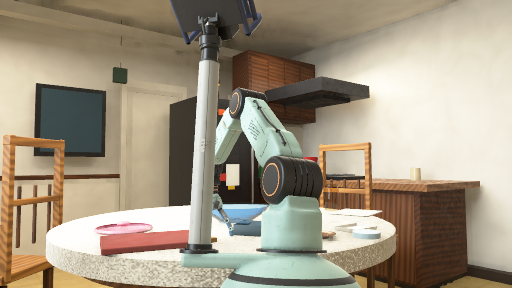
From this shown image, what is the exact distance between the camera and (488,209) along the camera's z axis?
3.630 m

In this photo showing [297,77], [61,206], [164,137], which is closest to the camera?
[61,206]

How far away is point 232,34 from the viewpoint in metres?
1.019

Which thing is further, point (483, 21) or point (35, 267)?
point (483, 21)

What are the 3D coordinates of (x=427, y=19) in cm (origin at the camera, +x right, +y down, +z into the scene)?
(191.5, -139.0, 418.2)

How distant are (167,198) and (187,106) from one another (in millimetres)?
1271

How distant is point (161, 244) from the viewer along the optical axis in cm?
129.4

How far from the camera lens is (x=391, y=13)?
4.256m

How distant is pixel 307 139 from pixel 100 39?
3110 mm

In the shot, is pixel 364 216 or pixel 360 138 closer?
pixel 364 216

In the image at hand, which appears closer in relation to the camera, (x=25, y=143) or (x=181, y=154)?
(x=25, y=143)

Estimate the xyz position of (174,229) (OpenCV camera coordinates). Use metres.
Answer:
(-0.375, 0.393, 1.722)

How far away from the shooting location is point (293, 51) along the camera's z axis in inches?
222.42

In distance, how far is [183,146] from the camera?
14.382 feet

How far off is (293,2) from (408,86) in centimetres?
164.6

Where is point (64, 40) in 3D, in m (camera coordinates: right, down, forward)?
(-2.211, -1.195, 4.325)

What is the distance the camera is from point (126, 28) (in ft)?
14.326

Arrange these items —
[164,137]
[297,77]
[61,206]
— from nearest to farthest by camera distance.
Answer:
[61,206] < [164,137] < [297,77]

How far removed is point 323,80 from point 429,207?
5.512ft

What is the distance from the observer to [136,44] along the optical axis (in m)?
4.840

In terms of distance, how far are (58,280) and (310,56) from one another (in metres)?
4.280

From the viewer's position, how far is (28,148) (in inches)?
159.63

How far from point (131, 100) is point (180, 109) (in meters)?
0.635
